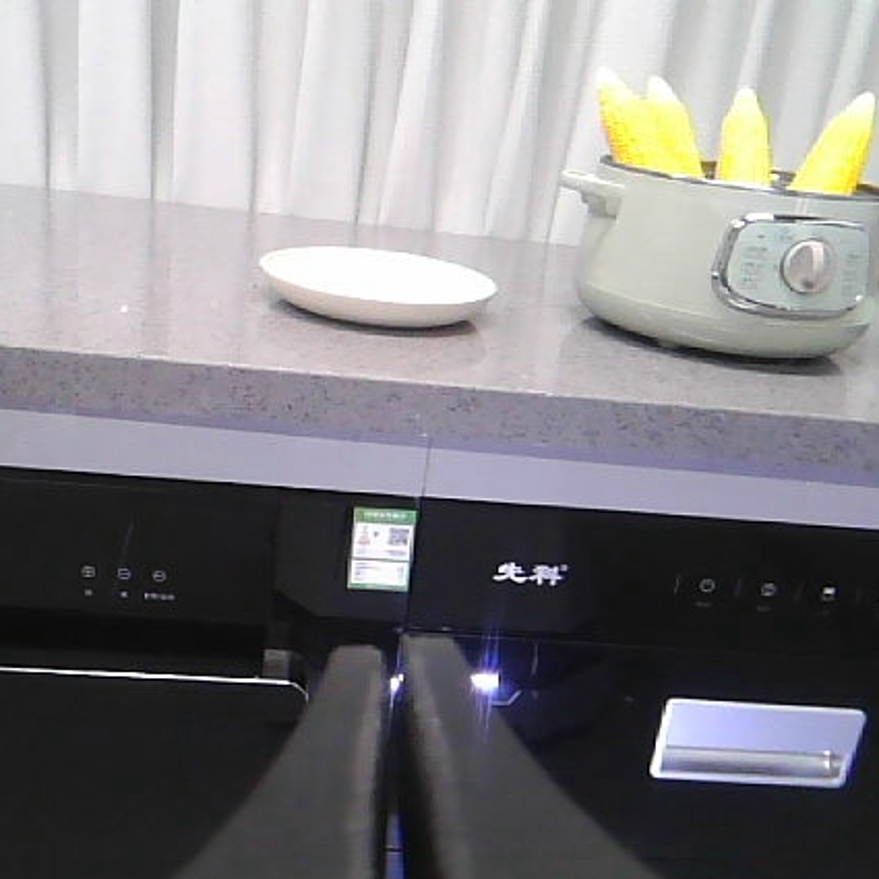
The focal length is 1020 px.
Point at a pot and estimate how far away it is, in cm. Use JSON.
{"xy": [702, 263], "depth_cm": 76.2}
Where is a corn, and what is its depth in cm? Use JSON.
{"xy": [834, 164], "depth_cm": 84.3}
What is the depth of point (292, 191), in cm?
128.3
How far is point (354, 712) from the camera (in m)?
0.100
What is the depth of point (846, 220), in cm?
74.5
